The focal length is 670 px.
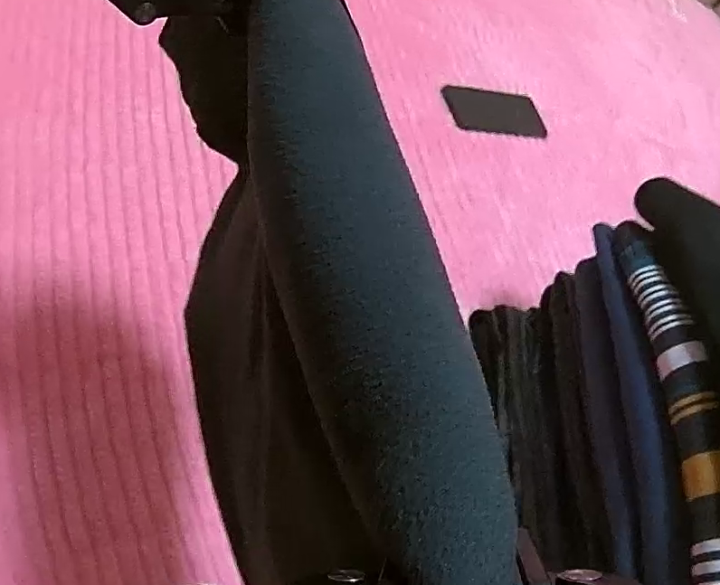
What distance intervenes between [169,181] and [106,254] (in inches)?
4.11

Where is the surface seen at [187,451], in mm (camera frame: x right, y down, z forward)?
(-142, 125, 524)

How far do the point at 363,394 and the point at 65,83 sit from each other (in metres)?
0.657

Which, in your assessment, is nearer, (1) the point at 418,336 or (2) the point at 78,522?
(1) the point at 418,336

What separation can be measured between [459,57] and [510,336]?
50.5cm

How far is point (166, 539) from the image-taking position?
48.3cm

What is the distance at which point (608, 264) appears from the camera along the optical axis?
22.04 inches

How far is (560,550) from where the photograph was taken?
1.748ft

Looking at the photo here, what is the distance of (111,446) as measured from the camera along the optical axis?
0.499 m

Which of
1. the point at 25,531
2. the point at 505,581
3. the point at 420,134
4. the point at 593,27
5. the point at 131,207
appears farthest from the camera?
the point at 593,27

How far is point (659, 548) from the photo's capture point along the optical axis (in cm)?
43.0

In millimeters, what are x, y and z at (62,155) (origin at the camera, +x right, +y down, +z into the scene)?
(-288, -138, 596)

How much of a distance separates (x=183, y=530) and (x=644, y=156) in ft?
3.203

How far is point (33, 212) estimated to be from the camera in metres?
0.558

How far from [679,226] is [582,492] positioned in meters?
0.240

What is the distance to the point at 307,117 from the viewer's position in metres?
0.127

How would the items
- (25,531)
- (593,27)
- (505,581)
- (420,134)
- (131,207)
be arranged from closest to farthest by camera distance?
(505,581) → (25,531) → (131,207) → (420,134) → (593,27)

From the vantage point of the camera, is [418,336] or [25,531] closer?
[418,336]

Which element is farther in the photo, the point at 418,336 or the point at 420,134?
the point at 420,134

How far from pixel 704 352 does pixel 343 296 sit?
16.89 inches

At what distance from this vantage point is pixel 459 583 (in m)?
0.092

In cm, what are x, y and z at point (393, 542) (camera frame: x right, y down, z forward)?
(0.5, 3.8, 9.7)

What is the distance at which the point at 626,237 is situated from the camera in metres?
0.547
